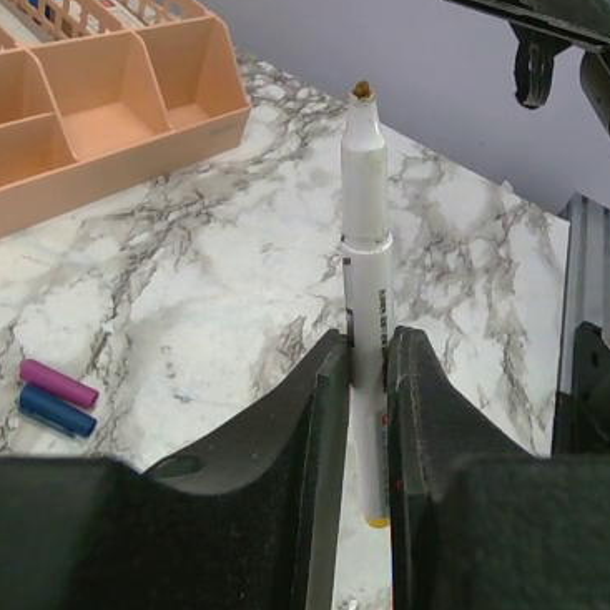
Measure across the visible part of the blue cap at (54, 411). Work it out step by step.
True size ≈ 4.1 cm
Endpoints: (20, 395), (91, 430)
Size in the image = √((91 - 20)² + (430 - 395)²) = 79 px
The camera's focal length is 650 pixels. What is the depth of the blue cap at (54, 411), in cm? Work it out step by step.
Distance from the camera = focal length × true size / size in the image = 650 × 4.1 / 79 = 33.7 cm
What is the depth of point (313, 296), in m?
0.487
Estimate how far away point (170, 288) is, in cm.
43.8
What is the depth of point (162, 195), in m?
0.493
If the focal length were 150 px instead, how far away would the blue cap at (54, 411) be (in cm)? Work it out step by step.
Distance from the camera = focal length × true size / size in the image = 150 × 4.1 / 79 = 7.8 cm
